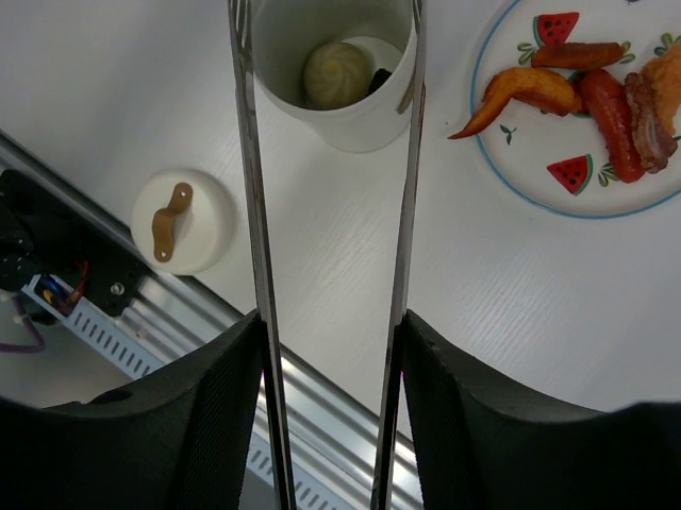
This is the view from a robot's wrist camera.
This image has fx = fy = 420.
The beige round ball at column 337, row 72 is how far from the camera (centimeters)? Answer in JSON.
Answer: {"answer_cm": 34.5}
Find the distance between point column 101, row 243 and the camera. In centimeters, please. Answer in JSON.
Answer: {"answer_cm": 44.1}
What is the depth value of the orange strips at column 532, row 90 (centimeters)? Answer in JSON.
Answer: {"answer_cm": 33.3}
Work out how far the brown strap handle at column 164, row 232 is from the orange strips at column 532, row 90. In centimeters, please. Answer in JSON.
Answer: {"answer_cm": 34.7}
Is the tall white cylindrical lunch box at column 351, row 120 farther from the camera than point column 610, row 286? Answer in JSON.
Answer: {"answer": false}
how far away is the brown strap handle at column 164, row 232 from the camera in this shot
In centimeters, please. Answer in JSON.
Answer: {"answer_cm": 39.7}
